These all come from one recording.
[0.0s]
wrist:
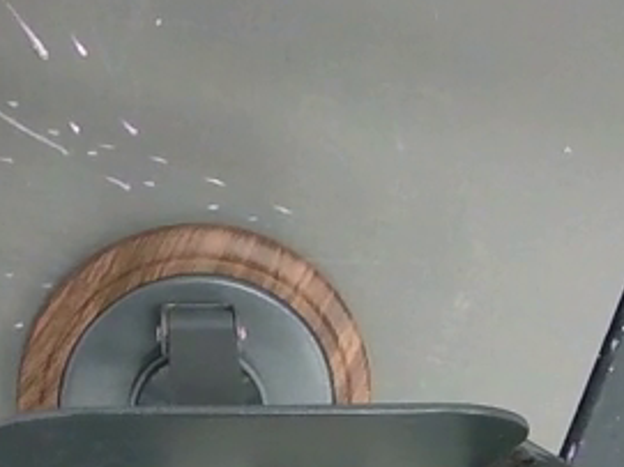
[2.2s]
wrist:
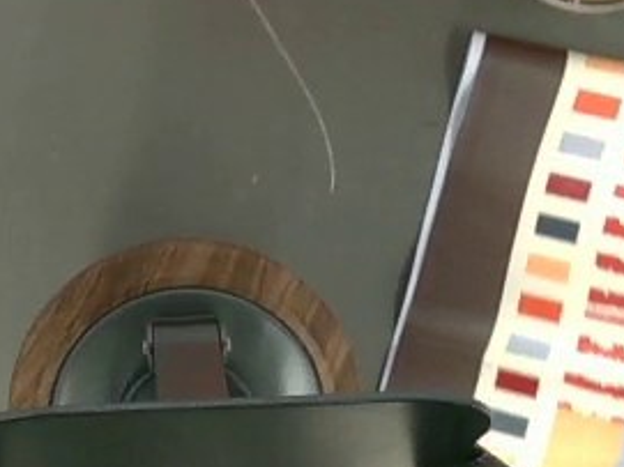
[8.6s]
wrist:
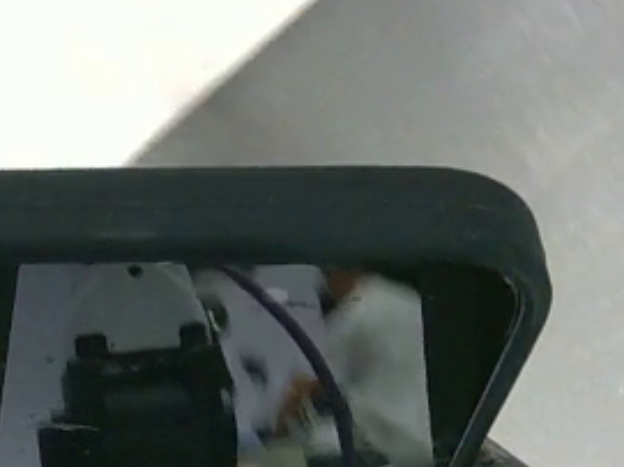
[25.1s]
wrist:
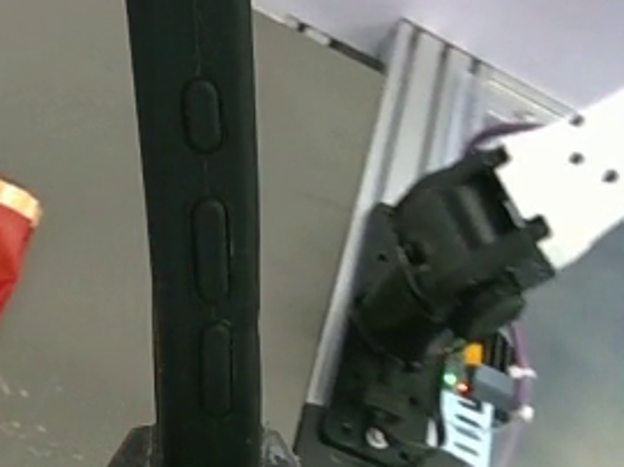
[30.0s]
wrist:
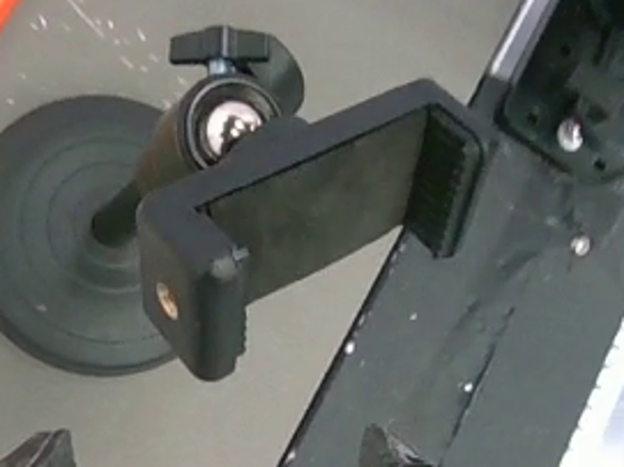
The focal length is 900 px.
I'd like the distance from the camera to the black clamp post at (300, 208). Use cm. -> 18.2 centimeters or so.
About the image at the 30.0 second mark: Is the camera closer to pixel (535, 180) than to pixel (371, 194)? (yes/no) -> No
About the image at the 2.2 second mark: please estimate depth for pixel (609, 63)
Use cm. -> It's about 31.0 centimeters away.
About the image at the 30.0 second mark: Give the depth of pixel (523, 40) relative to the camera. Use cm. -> Approximately 45.5 centimeters.
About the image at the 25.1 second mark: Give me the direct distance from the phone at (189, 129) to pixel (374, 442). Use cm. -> That's roughly 47.8 centimeters.
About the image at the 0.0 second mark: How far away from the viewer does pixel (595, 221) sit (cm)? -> Roughly 25.2 centimeters from the viewpoint.
